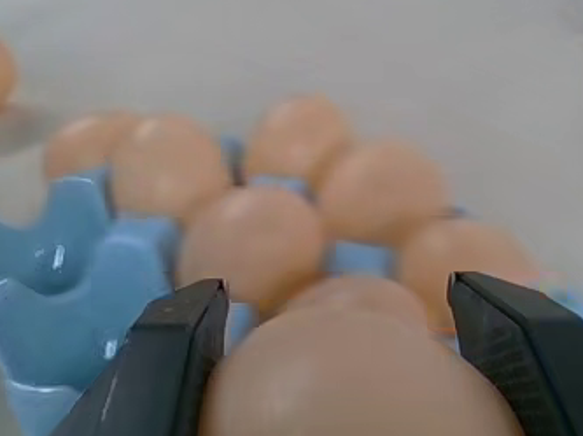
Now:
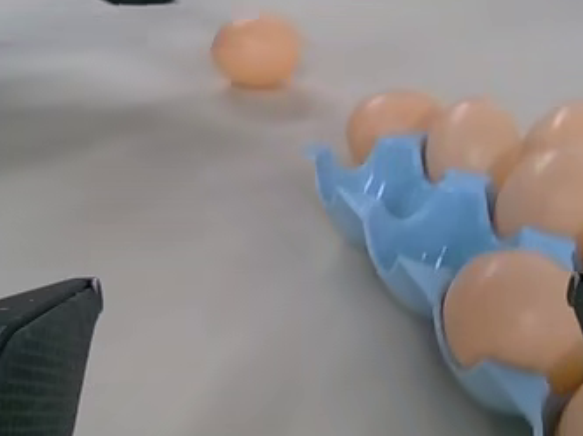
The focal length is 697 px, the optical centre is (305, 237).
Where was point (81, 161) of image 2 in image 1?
out of view
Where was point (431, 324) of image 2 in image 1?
hidden
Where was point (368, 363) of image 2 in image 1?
out of view
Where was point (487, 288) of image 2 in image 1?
hidden
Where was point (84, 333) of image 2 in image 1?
on the gripper
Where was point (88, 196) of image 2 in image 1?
out of view
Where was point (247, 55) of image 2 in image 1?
out of view
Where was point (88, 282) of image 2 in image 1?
on the gripper
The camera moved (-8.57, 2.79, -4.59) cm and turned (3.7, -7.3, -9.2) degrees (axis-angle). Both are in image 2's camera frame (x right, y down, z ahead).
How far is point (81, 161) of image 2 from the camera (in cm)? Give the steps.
Match in image 1: out of view, so can't triangulate
Depth by eye ≈ 32.1 cm
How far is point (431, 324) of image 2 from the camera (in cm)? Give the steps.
Match in image 1: hidden, so can't triangulate
Depth by eye ≈ 24.9 cm
